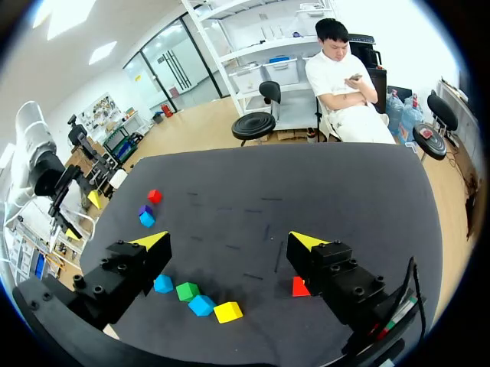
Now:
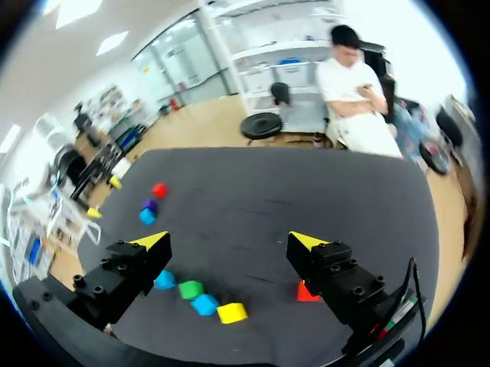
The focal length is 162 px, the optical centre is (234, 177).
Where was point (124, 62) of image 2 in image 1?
[116, 71]
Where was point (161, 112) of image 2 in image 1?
[154, 119]
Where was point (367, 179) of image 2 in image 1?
[361, 169]
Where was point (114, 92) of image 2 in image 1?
[107, 101]
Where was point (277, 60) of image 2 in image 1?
[266, 58]
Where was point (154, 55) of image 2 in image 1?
[145, 62]
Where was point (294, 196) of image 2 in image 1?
[286, 192]
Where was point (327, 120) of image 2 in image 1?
[319, 115]
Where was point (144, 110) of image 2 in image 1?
[138, 118]
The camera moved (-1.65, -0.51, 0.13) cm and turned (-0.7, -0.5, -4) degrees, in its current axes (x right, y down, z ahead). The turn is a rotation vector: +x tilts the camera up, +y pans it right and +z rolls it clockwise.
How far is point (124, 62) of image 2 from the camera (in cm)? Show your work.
Same point in image 1: (116, 71)
Lens distortion: too large to triangulate
Depth by eye ~ 306.6 cm
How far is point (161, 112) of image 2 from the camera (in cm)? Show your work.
Same point in image 1: (154, 119)
Lens distortion: too large to triangulate
Depth by eye ~ 430.5 cm
